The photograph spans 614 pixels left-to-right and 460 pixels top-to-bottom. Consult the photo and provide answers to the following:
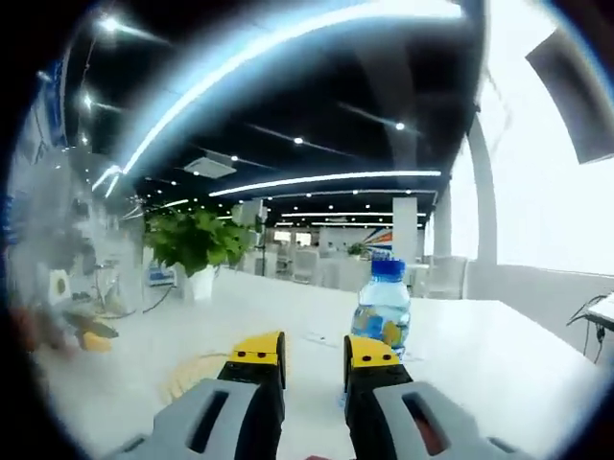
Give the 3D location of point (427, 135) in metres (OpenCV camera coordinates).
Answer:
(1.783, -1.597, 2.589)

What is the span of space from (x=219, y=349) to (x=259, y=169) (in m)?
4.120

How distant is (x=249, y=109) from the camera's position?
7.835 feet

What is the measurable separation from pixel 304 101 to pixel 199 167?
8.780 feet

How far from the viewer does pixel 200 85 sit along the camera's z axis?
1.567 m

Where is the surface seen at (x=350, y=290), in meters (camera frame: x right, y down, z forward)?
(0.200, 0.307, 1.103)

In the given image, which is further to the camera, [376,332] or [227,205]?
[227,205]

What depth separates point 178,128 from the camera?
2509 mm

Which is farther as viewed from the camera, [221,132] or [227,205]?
[227,205]

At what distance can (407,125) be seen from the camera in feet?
8.117

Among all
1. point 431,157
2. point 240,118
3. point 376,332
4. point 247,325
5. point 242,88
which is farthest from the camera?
point 431,157

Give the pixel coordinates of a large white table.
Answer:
(499, 354)

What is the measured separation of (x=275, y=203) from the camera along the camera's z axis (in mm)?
5151

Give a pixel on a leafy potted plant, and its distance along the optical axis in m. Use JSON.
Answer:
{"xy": [197, 243], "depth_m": 0.548}

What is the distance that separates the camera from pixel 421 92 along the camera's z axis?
5.974 feet

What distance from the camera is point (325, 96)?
217.9cm

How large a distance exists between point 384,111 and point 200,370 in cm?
305.9

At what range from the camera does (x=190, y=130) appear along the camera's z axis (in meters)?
2.620

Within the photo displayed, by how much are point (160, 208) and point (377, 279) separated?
615.4cm
